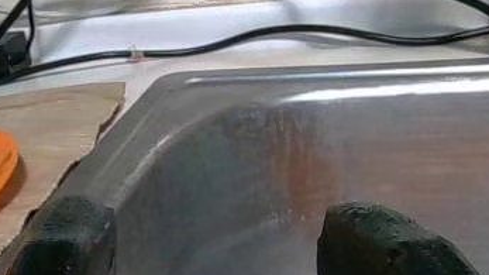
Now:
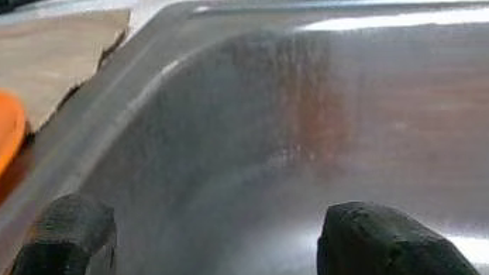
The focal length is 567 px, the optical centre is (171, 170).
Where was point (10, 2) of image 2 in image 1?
[11, 72]
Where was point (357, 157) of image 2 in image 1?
hidden
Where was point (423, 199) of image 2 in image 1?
hidden
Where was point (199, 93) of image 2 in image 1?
[192, 163]
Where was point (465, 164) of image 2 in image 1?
[450, 225]
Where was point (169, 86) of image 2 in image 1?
[164, 158]
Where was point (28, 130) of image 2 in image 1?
[31, 207]
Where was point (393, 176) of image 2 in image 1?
hidden
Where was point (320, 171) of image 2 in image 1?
[311, 233]
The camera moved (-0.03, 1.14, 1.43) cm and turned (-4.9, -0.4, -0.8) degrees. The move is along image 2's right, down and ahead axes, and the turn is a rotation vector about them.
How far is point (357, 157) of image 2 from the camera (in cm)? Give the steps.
In image 1: hidden, so can't triangulate
Estimated depth ≈ 38.0 cm
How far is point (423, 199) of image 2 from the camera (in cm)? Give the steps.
In image 1: hidden, so can't triangulate
Estimated depth ≈ 38.7 cm
